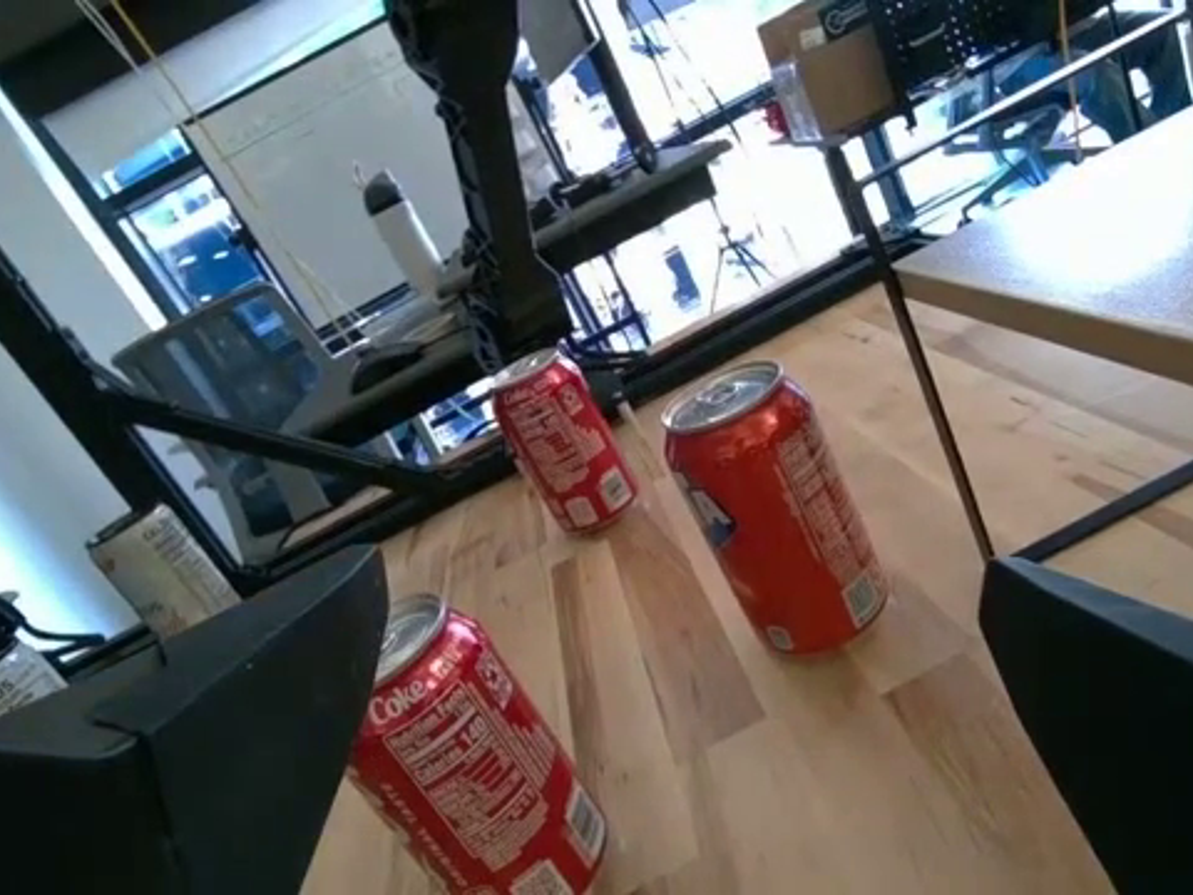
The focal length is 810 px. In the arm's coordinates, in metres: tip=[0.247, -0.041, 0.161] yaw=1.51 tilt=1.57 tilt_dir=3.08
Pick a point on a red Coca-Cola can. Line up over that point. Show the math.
Red Coca-Cola can: pixel (553, 423)
Spot straight below the gripper: below the image
Gap right in the image ~ -0.106 m
Gap up in the image ~ 0.415 m
Image right, in the arm's axes = (cos(yaw), sin(yaw)) = (cos(1.51), sin(1.51)) = (0.061, 0.998)
Image up, in the arm's axes = (-sin(yaw), cos(yaw)) = (-0.998, 0.061)
Move = gap right * image right + gap up * image up = -0.106 * (0.061, 0.998) + 0.415 * (-0.998, 0.061) = (-0.421, -0.080) m
Goal = tip + move = (0.247, -0.041) + (-0.421, -0.080) = (-0.174, -0.121) m
Length of the move = sqrt((-0.421)**2 + (-0.080)**2) = 0.429 m
Lined up before moving (within 0.02 m)? 0.429 >= 0.02, so no
